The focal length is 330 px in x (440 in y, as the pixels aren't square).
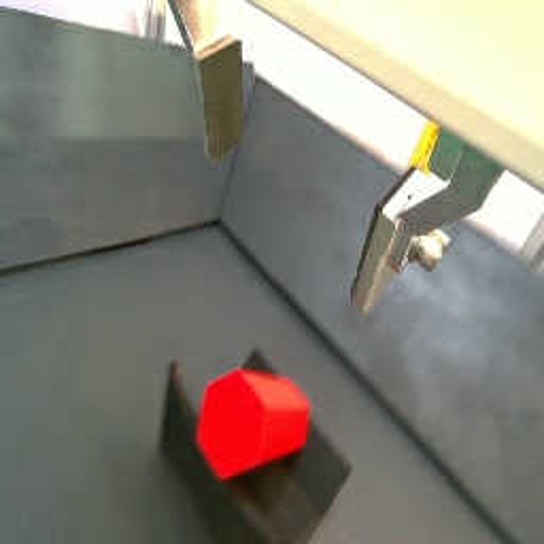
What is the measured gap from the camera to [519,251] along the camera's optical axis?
17.16 inches

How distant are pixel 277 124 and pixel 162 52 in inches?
7.46

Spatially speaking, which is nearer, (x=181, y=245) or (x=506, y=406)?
(x=506, y=406)

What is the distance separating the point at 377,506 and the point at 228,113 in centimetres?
28.6

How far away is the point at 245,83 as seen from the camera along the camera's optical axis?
0.575 meters

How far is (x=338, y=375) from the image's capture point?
396 mm

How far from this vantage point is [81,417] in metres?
0.270

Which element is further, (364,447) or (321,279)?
(321,279)

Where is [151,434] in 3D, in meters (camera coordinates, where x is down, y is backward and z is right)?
(0.102, -0.280, -0.096)

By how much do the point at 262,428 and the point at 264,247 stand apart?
30.0cm

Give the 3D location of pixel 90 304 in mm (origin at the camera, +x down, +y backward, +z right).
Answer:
(24, -348, -184)

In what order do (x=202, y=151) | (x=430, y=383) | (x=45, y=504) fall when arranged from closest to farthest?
1. (x=45, y=504)
2. (x=430, y=383)
3. (x=202, y=151)

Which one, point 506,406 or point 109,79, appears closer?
point 506,406

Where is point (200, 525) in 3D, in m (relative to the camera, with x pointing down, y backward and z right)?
(0.141, -0.246, -0.048)

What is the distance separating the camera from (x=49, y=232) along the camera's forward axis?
14.25 inches

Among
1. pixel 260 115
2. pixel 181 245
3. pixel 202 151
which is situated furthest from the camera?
pixel 260 115

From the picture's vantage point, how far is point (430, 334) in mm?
385

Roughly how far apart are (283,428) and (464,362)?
247mm

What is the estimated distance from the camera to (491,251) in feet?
1.296

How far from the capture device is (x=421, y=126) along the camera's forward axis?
52.6cm

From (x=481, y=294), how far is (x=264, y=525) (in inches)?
12.89

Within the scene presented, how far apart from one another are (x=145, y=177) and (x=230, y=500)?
338 millimetres

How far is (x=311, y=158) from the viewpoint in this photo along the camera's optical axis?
507mm
